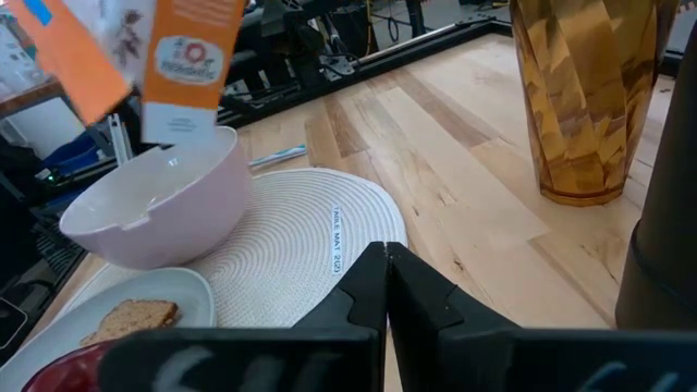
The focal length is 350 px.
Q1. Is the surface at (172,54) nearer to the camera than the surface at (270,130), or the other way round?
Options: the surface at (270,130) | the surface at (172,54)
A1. the surface at (172,54)

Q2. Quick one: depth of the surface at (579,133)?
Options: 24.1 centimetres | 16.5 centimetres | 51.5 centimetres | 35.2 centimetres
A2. 24.1 centimetres

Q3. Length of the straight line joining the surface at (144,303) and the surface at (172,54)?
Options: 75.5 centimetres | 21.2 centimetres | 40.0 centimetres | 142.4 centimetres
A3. 21.2 centimetres

